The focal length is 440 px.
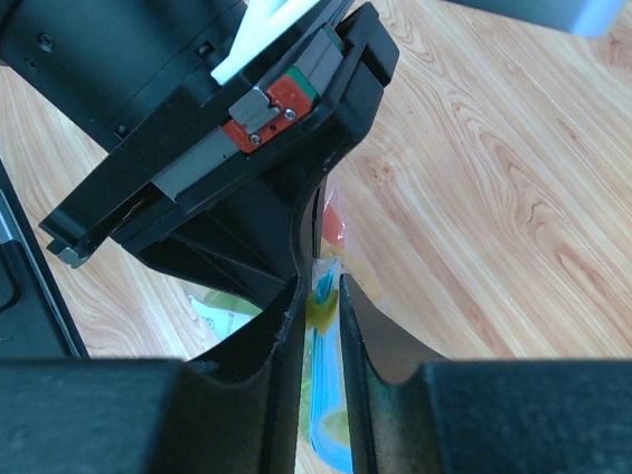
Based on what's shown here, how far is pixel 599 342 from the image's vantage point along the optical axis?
32.5 centimetres

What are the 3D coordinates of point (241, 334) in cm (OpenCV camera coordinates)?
(-1.6, 2.1, 9.5)

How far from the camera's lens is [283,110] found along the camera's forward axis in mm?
79

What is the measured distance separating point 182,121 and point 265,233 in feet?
0.203

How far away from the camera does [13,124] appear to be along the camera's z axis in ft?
1.278

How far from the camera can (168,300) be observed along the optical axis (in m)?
0.340

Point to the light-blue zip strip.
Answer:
(330, 394)

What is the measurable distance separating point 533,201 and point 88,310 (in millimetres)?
371

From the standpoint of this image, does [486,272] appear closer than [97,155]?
Yes

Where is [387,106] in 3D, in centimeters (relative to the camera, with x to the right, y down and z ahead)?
(6.5, -11.8, 39.0)

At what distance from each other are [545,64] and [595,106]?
0.200 feet

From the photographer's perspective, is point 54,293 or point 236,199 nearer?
point 236,199

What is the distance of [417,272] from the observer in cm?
34.4

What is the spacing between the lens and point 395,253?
1.144 feet

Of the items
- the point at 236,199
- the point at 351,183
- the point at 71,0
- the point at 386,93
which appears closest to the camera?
the point at 71,0

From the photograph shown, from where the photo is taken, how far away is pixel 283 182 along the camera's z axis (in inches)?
4.60

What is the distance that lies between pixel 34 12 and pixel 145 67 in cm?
2.4

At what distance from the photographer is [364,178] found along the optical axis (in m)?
0.369
